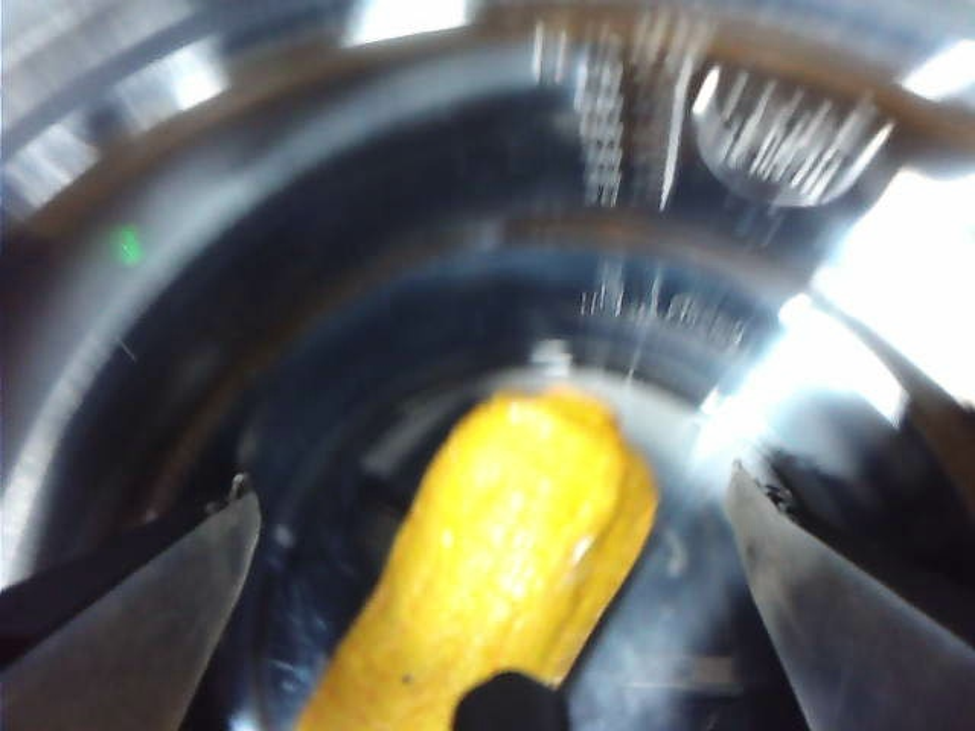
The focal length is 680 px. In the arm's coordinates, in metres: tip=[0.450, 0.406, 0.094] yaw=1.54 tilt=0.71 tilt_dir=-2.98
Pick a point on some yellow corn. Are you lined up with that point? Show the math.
Yellow corn: pixel (517, 547)
Where the gripper would land if it went straight down: (499, 496)
Offset right in the picture ~ 0.006 m
Offset up in the picture ~ -0.011 m
Picture right, in the arm's axes = (cos(yaw), sin(yaw)) = (cos(1.54), sin(1.54)) = (0.031, 1.000)
Picture up, in the arm's axes = (-sin(yaw), cos(yaw)) = (-1.000, 0.031)
Move = offset right * picture right + offset up * picture up = 0.006 * (0.031, 1.000) + (-0.011) * (-1.000, 0.031) = (0.011, 0.006) m
Target = tip + move = (0.450, 0.406) + (0.011, 0.006) = (0.461, 0.412) m
Length of the move = sqrt(0.011**2 + 0.006**2) = 0.013 m
Lined up (within 0.02 m)? 0.013 < 0.02, so yes
